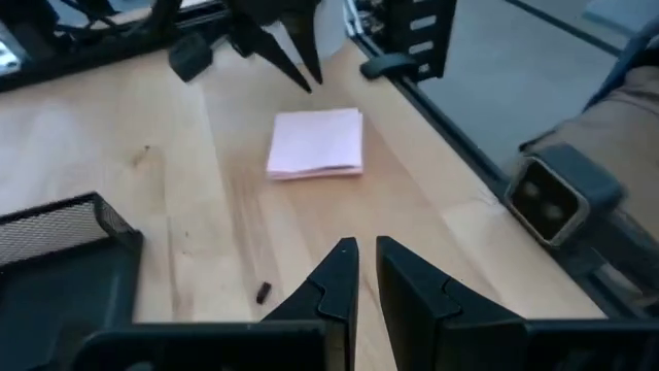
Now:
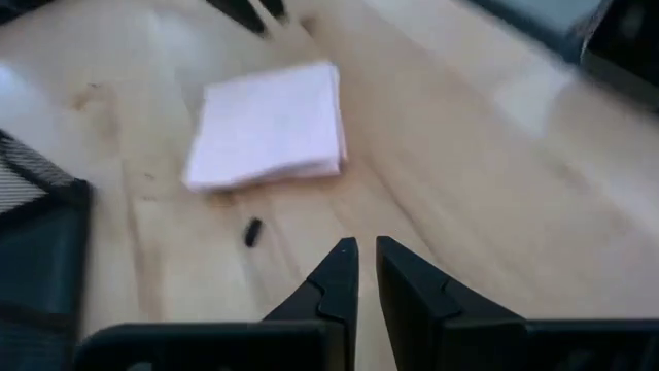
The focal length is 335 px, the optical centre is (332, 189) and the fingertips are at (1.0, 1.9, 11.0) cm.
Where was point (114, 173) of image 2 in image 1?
[161, 227]
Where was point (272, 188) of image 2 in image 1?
[281, 259]
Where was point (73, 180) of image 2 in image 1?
[130, 230]
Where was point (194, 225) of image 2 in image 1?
[218, 280]
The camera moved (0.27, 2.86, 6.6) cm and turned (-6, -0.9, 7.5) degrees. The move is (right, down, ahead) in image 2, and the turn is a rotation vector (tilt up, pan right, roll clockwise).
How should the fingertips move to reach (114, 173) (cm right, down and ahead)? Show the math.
Same point in image 1: (161, 227)
Lens distortion: small
Corrected for the turn = (161, 227) rotated by (6, 0.9, -7.5) degrees = (173, 213)
Parallax in x = 173 − 114 = 59 px
Pixels from centre = 173 − 332 = -159 px
Depth = (focal length × move right − pixels from centre × move ahead) / parallax = (335 × 0.27 − (-159) × 6.6) / 59 = (90.45 − (-1049.4)) / 59 = 1139.85 / 59 = 19.3 cm
Right of the camera = (x − centre x) × depth / focal length = (114 − 332) × 19.3 / 335 = -12.6 cm
Down from the camera = (y − centre y) × depth / focal length = (173 − 189) × 19.3 / 335 = -0.9 cm
Offset = (right, down, depth) − fingertips = (-12.6, -0.9, 19.3) − (1.0, 1.9, 11.0) = (-13.6, -2.8, 8.3) cm
Between the fingers? no
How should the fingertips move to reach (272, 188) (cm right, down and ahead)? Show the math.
Same point in image 1: (281, 259)
Lens distortion: small
Corrected for the turn = (281, 259) rotated by (6, 0.9, -7.5) degrees = (294, 229)
Parallax in y = 229 − 188 = 41 px
Pixels from centre = 229 − 189 = 40 px
Depth = (focal length × move down − pixels from centre × move ahead) / parallax = (335 × 2.86 − 40 × 6.6) / 41 = (958.1 − 264) / 41 = 694.1 / 41 = 16.9 cm
Right of the camera = (x − centre x) × depth / focal length = (272 − 332) × 16.9 / 335 = -3.0 cm
Down from the camera = (y − centre y) × depth / focal length = (188 − 189) × 16.9 / 335 = -0.1 cm
Offset = (right, down, depth) − fingertips = (-3.0, -0.1, 16.9) − (1.0, 1.9, 11.0) = (-4.0, -2.0, 5.9) cm
Between the fingers? no
